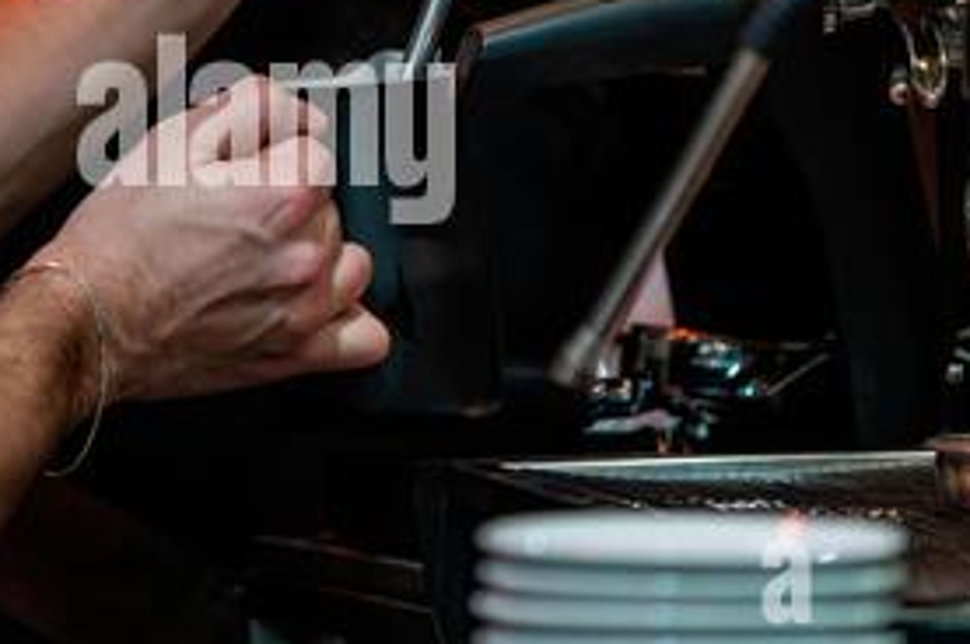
the metal pipe seen at (705, 155) depth from viewpoint (feet): 4.6
deeper of the point at (537, 50) and the stack of white saucer seen at (688, 589): point at (537, 50)
d(the metal pipe seen at (705, 155), the stack of white saucer seen at (688, 589)) (feet): 0.5
lens-to-point at (502, 145) distance (feet): 6.9
sensor-to-point at (411, 285) distance (feet): 6.1
range to the point at (856, 71) (feet): 6.5
